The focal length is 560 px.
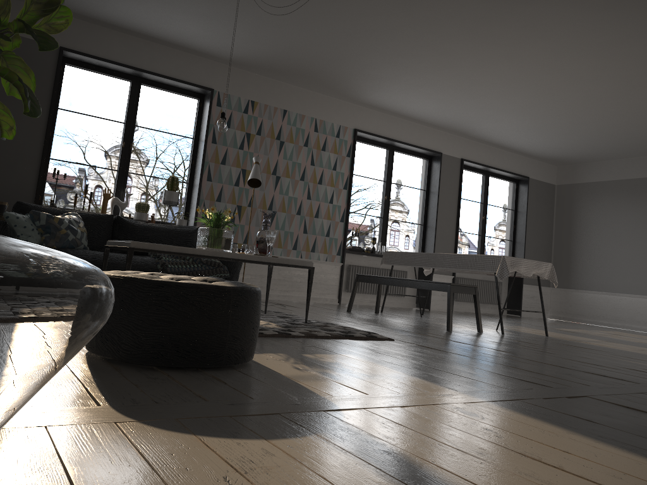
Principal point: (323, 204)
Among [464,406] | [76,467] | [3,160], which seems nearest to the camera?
[76,467]

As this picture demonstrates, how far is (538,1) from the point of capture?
16.3ft

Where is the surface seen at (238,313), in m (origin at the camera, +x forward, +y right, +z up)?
(2.28, -0.35, -0.44)

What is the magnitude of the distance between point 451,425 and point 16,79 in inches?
68.7

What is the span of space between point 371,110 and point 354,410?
7182 millimetres

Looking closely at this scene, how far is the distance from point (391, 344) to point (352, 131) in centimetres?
509

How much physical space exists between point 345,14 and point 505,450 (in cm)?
480

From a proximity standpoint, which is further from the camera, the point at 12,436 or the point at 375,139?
the point at 375,139

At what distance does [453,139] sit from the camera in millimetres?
9594

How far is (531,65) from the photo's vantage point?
6.37 metres

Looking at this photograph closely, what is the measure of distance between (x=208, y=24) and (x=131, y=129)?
1.66 m

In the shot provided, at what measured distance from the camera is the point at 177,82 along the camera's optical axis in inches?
273

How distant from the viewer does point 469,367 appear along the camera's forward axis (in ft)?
9.91

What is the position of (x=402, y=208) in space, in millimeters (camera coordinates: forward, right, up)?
(49604, 6980, -334)

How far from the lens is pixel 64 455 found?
1152 millimetres

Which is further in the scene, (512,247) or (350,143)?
(512,247)

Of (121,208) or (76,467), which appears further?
(121,208)

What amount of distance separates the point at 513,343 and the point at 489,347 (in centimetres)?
64

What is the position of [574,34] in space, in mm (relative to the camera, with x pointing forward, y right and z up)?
(5504, 2473, 1674)

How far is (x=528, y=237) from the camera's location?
34.7 ft

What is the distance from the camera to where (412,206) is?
165ft

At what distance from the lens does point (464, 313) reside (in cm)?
921

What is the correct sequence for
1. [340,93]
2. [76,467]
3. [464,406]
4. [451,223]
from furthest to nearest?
1. [451,223]
2. [340,93]
3. [464,406]
4. [76,467]
